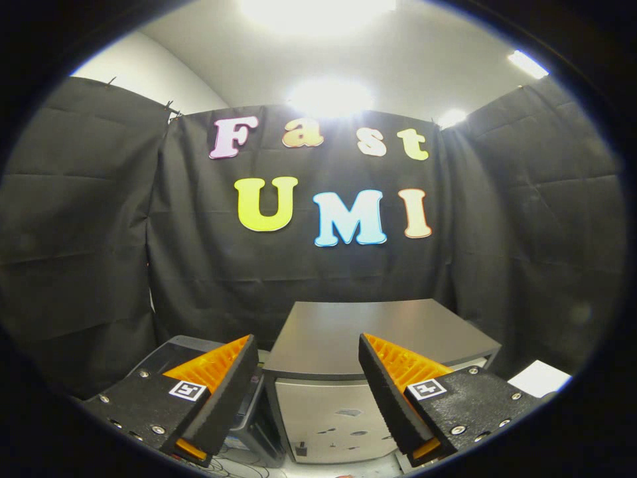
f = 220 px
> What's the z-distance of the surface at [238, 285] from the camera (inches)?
39.3 in
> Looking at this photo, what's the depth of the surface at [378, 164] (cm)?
111.6 cm
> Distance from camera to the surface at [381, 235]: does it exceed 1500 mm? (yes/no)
No
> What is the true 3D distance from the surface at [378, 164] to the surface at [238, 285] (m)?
1.045 m
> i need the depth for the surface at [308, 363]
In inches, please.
10.2 in
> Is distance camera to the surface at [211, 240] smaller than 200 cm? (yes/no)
Yes
